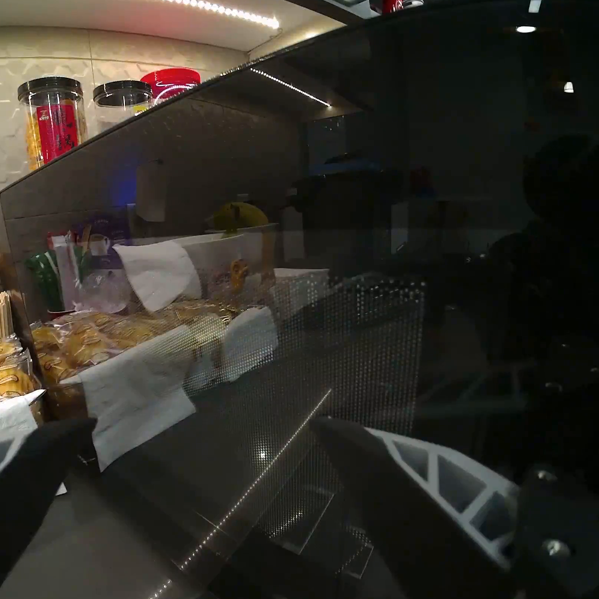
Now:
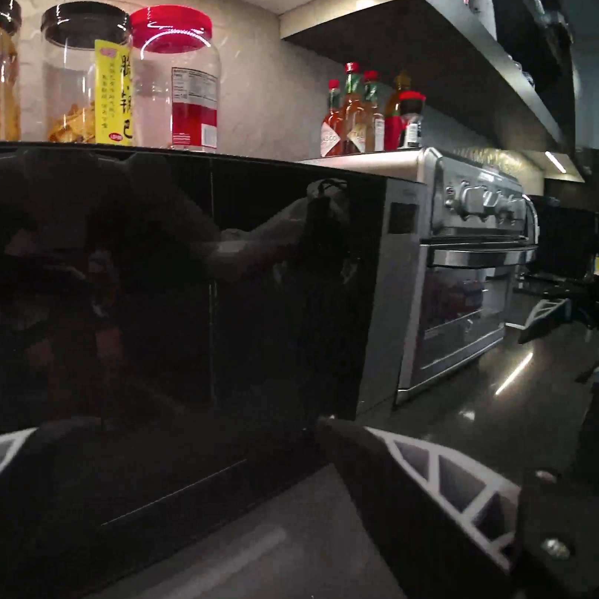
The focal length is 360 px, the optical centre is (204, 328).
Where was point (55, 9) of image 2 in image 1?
[103, 86]
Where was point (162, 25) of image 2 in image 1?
[166, 84]
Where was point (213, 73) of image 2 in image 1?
hidden
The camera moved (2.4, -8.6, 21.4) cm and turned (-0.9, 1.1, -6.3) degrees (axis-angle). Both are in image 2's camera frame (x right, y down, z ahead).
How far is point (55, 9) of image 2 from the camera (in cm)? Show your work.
Match in image 1: (103, 86)
Lens distortion: too large to triangulate
Depth by eye: about 29.6 cm
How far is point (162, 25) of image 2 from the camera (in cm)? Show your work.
Match in image 1: (166, 84)
Lens distortion: too large to triangulate
Depth by eye: about 41.2 cm
